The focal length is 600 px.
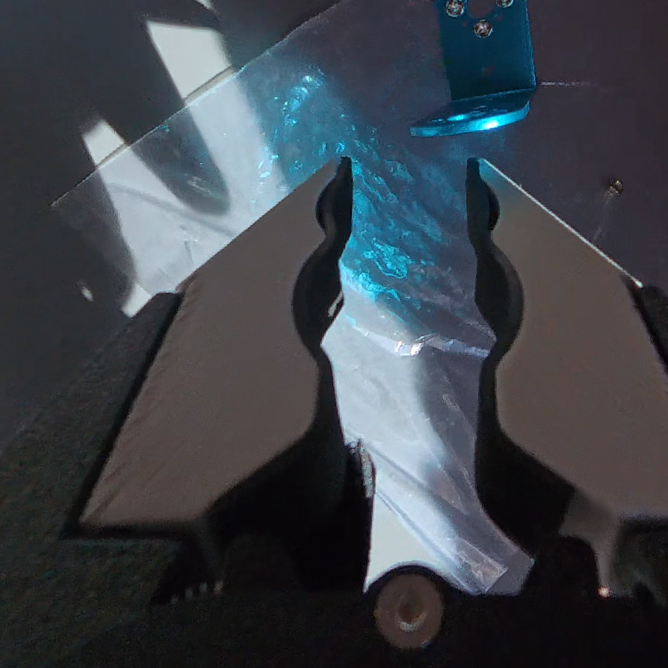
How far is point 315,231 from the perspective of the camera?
4.16 inches

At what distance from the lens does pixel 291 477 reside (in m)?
0.073

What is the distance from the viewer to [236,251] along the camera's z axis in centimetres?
10.4

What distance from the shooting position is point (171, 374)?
85 millimetres

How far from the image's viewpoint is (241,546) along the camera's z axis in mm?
66

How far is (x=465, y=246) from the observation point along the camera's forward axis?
0.670ft
